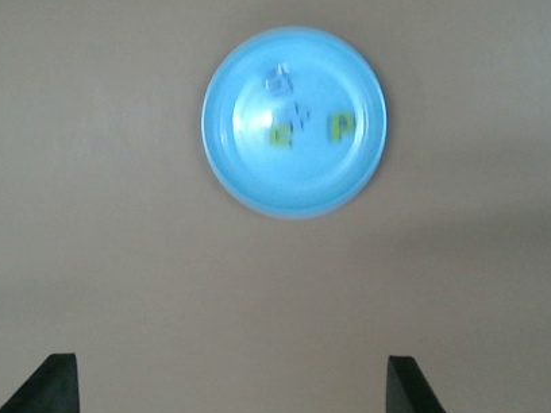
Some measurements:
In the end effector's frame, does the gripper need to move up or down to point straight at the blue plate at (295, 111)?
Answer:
Up.
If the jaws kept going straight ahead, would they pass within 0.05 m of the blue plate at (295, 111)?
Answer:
Nope.
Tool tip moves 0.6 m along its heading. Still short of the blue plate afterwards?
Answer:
Nope.
